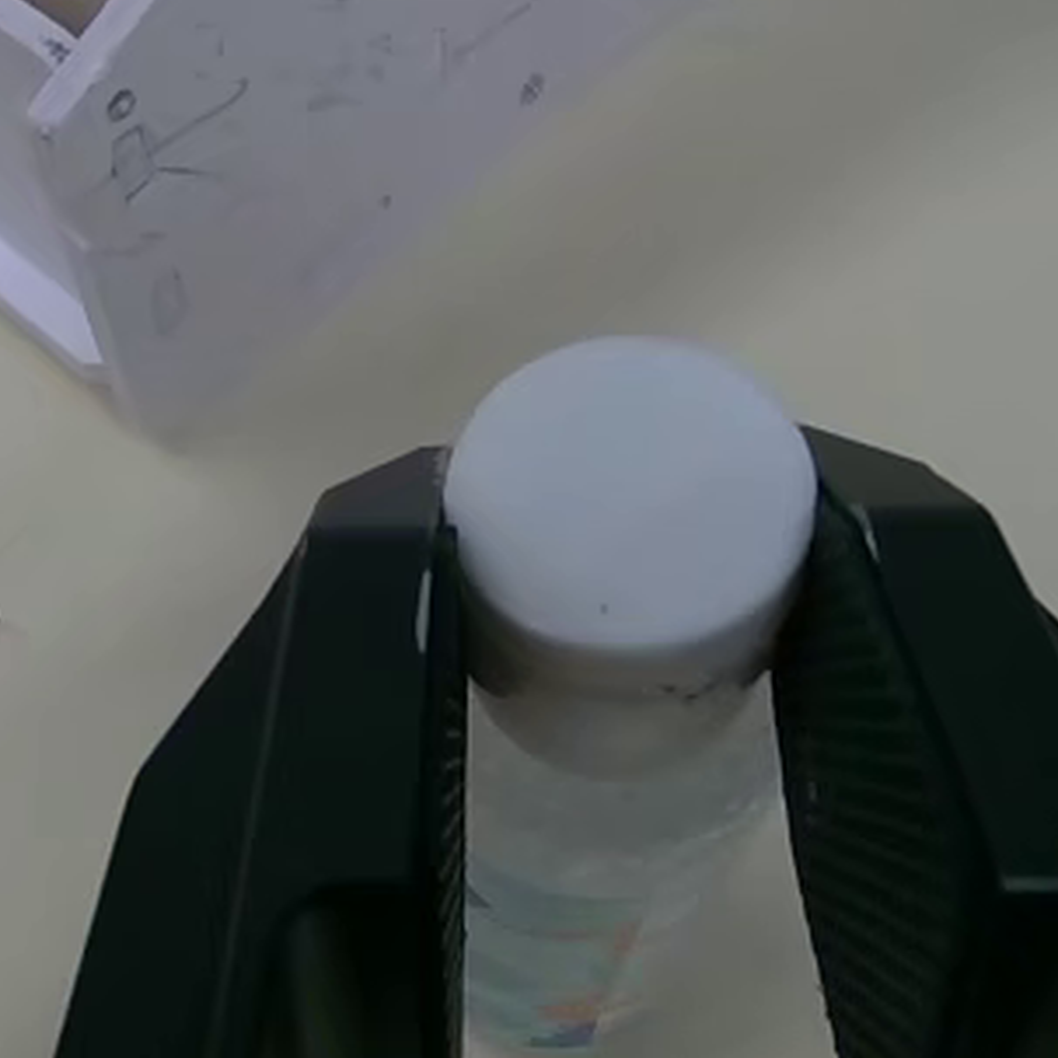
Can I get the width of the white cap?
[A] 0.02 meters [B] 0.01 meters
[A] 0.02 meters
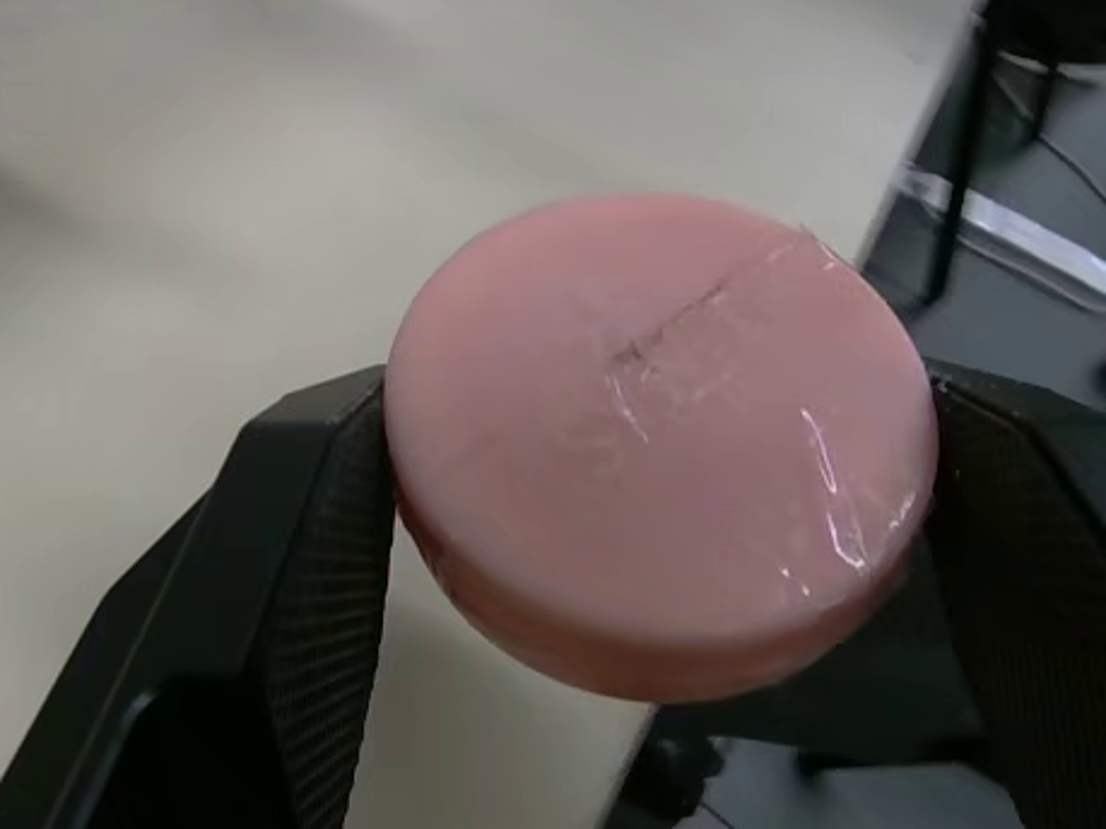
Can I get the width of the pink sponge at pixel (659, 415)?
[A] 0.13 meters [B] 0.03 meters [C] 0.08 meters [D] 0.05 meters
[D] 0.05 meters
